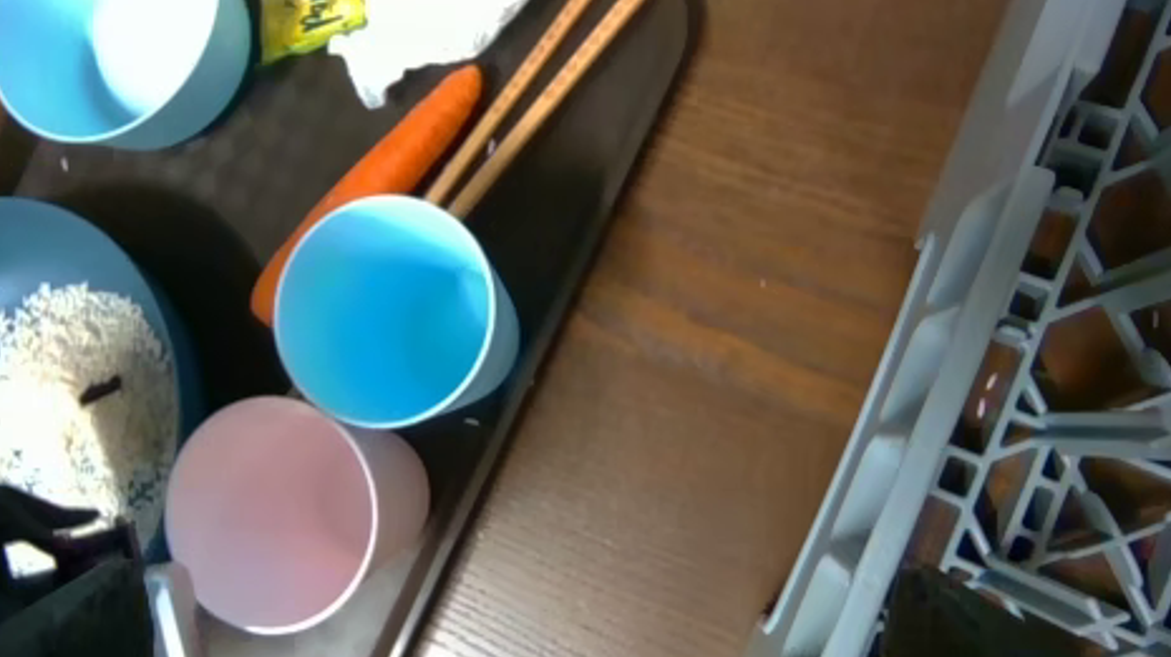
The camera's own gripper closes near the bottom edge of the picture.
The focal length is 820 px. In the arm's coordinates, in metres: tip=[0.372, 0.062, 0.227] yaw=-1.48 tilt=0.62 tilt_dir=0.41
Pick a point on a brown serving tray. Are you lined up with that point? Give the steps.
Brown serving tray: at (197, 202)
Going straight down, the gripper lands at: (660, 511)
Offset right in the image ~ -0.211 m
Offset up in the image ~ 0.139 m
Image right, in the arm's axes = (cos(yaw), sin(yaw)) = (cos(-1.48), sin(-1.48)) = (0.091, -0.996)
Image up, in the arm's axes = (-sin(yaw), cos(yaw)) = (0.996, 0.091)
Move = offset right * image right + offset up * image up = -0.211 * (0.091, -0.996) + 0.139 * (0.996, 0.091) = (0.119, 0.223) m
Goal = tip + move = (0.372, 0.062) + (0.119, 0.223) = (0.491, 0.285) m
Length of the move = sqrt(0.119**2 + 0.223**2) = 0.253 m
Lined up (within 0.02 m)? 0.253 >= 0.02, so no
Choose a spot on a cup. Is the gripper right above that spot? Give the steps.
Cup: at (119, 23)
Going straight down, the gripper lands at: (660, 511)
Offset right in the image ~ -0.252 m
Offset up in the image ~ 0.227 m
Image right, in the arm's axes = (cos(yaw), sin(yaw)) = (cos(-1.48), sin(-1.48)) = (0.091, -0.996)
Image up, in the arm's axes = (-sin(yaw), cos(yaw)) = (0.996, 0.091)
Move = offset right * image right + offset up * image up = -0.252 * (0.091, -0.996) + 0.227 * (0.996, 0.091) = (0.203, 0.272) m
Goal = tip + move = (0.372, 0.062) + (0.203, 0.272) = (0.575, 0.334) m
Length of the move = sqrt(0.203**2 + 0.272**2) = 0.339 m
Lined up (within 0.02 m)? 0.339 >= 0.02, so no
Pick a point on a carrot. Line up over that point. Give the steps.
Carrot: at (416, 144)
Going straight down, the gripper lands at: (660, 511)
Offset right in the image ~ -0.095 m
Offset up in the image ~ 0.149 m
Image right, in the arm's axes = (cos(yaw), sin(yaw)) = (cos(-1.48), sin(-1.48)) = (0.091, -0.996)
Image up, in the arm's axes = (-sin(yaw), cos(yaw)) = (0.996, 0.091)
Move = offset right * image right + offset up * image up = -0.095 * (0.091, -0.996) + 0.149 * (0.996, 0.091) = (0.140, 0.108) m
Goal = tip + move = (0.372, 0.062) + (0.140, 0.108) = (0.512, 0.170) m
Length of the move = sqrt(0.140**2 + 0.108**2) = 0.177 m
Lined up already (within 0.02 m)? 0.177 >= 0.02, so no
